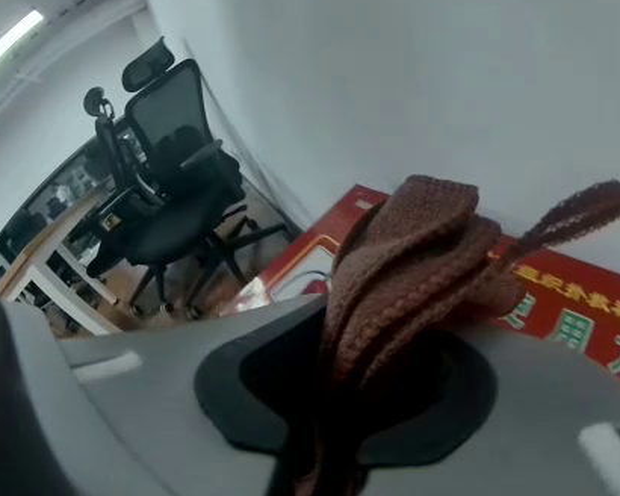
- Along the viewing direction, how far away is the point at 145,133?
a. 54.1 centimetres
b. 144.7 centimetres
c. 88.5 centimetres
- c. 88.5 centimetres
- Is the point at 236,188 at less than 38 centimetres from the camera?
a. No
b. Yes
- a. No
- How far is the point at 173,99 from me, looking through this camera?
a. 38.1 centimetres
b. 163.4 centimetres
c. 78.9 centimetres
- c. 78.9 centimetres
- For the point at 170,144 and the point at 168,239, whose distance to the camera is larger?
a. the point at 168,239
b. the point at 170,144
- b. the point at 170,144
